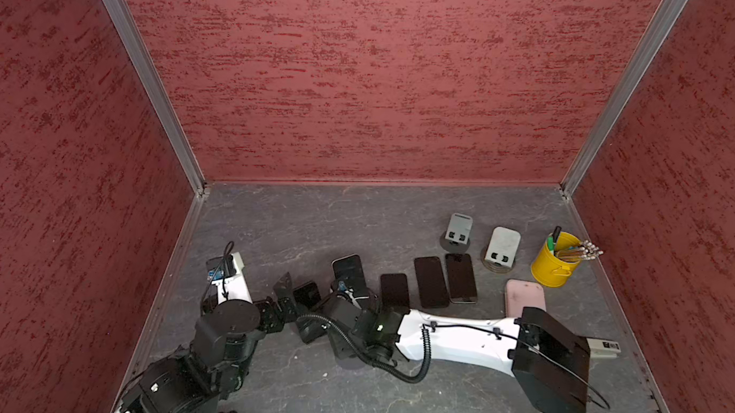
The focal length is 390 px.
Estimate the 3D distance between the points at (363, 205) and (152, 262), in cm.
59.7
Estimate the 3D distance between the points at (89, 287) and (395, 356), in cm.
63.0
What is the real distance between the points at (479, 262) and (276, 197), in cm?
63.6
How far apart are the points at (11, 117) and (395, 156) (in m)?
0.861
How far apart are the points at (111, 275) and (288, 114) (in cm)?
57.9
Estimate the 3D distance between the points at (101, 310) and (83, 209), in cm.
22.2
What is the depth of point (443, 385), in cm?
85.0
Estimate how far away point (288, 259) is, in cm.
105.7
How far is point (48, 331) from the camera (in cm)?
68.1
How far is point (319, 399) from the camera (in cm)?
82.9
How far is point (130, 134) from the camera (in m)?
0.917
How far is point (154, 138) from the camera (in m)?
1.026
